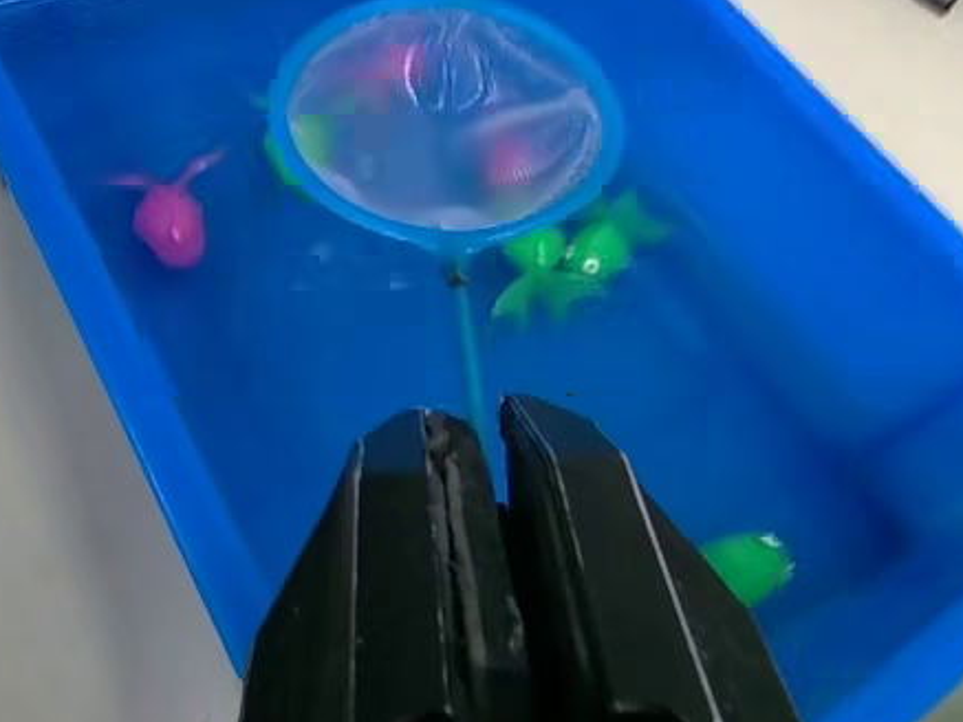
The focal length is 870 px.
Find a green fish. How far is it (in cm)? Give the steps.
Location: (750, 564)
Edge pixels: (730, 535), (775, 589)
Size in pixels = sqrt((775 - 730)**2 + (589 - 535)**2) = 70 px
Physical size ~ 1.5 cm
Depth = focal length * physical size / size in pixels = 870 * 1.5 / 70 = 18.6 cm
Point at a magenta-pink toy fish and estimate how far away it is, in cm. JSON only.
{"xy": [168, 223], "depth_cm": 21.8}
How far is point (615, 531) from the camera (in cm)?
6.7
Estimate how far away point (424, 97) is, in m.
0.191
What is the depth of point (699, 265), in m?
0.244
